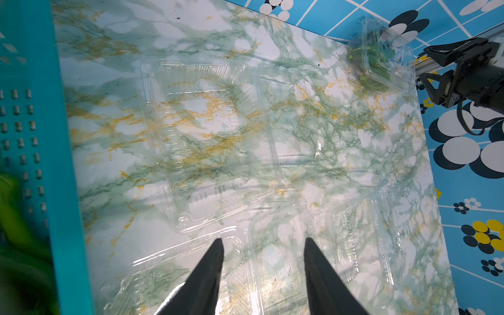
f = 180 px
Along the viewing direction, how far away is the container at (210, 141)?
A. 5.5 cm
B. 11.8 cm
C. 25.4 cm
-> C
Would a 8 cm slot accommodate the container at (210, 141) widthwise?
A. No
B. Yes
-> A
